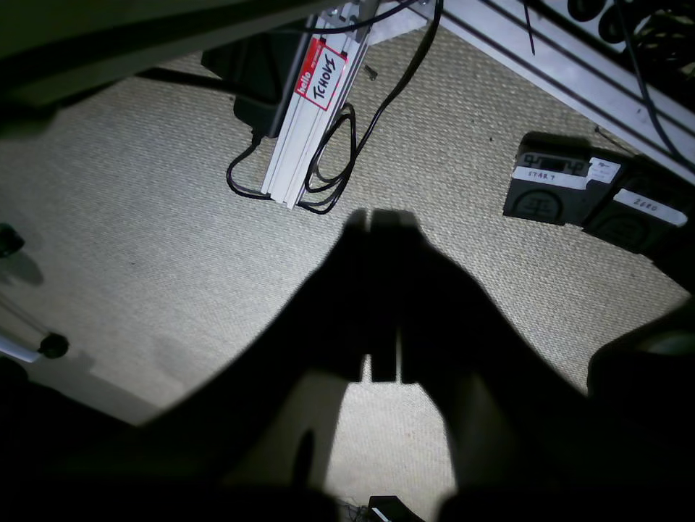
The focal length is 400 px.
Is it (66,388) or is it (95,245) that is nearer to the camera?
(95,245)

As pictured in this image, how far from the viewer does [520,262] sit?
646mm

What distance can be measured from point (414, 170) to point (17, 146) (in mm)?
796

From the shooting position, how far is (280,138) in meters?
0.582

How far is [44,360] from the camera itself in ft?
4.770

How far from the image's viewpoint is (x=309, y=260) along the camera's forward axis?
0.798 m

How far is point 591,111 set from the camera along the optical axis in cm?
43.7

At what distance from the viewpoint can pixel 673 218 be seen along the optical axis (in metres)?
0.483

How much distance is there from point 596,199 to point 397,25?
0.346 meters

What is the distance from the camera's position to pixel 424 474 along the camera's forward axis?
1239 mm

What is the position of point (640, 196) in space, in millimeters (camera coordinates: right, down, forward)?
(386, -86, 482)

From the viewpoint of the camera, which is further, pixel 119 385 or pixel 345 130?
pixel 119 385

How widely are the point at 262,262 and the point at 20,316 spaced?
933 mm

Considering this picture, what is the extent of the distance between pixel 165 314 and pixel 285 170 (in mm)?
646

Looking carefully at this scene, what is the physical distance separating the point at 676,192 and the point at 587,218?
110mm

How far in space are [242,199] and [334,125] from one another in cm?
27.1

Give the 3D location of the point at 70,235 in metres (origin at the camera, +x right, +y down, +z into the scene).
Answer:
(-0.627, -0.057, 0.981)

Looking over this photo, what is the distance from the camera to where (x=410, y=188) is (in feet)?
2.074

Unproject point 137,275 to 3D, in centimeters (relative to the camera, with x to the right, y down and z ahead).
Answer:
(-49.0, 3.3, 99.9)

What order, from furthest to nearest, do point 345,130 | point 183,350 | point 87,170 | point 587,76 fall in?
point 183,350
point 87,170
point 345,130
point 587,76

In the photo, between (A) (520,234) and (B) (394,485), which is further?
(B) (394,485)

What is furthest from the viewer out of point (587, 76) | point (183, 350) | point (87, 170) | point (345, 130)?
point (183, 350)

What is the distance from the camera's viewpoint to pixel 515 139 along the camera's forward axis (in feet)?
1.740
